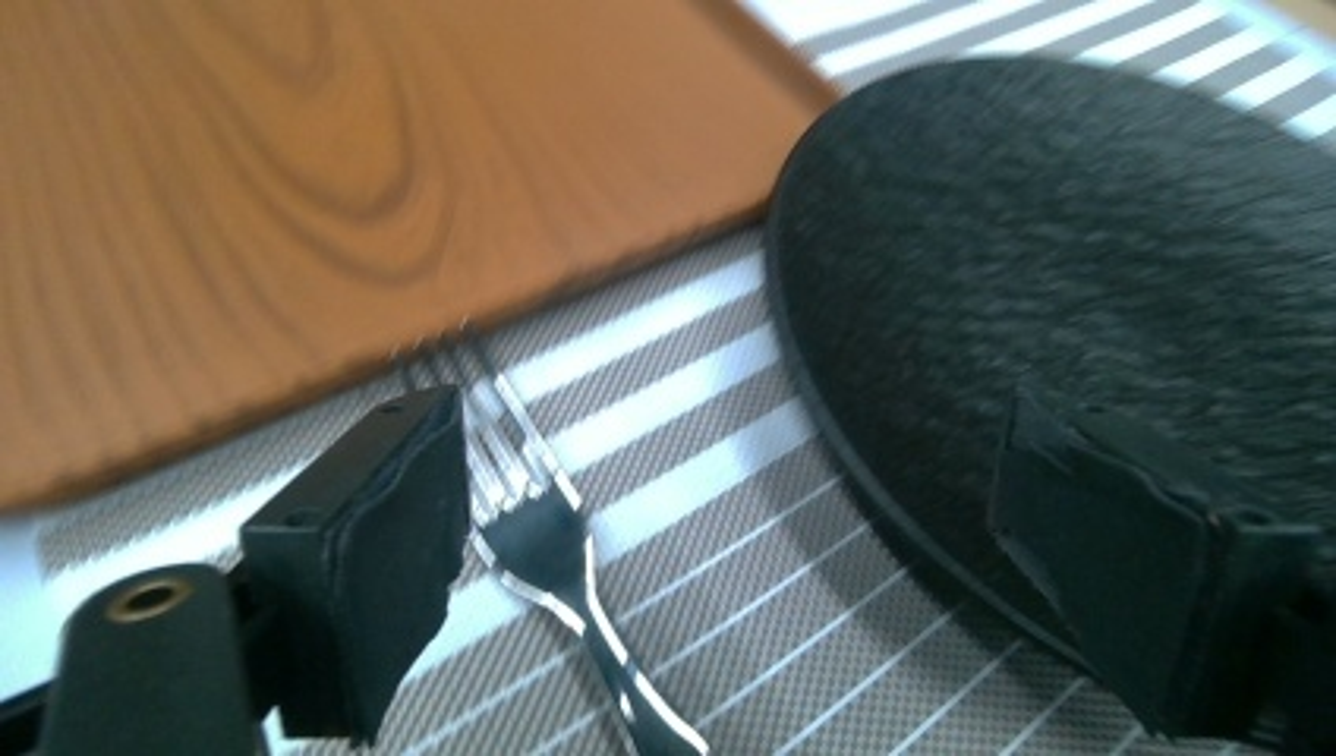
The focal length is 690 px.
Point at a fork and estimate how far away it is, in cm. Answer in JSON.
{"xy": [530, 533], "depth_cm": 15.0}
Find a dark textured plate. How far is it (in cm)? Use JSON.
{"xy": [1053, 228], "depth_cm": 20.6}
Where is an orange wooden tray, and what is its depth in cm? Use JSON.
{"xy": [313, 181], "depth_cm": 20.1}
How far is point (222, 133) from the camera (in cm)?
20.8
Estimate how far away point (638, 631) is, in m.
0.14
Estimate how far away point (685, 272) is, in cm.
19.7
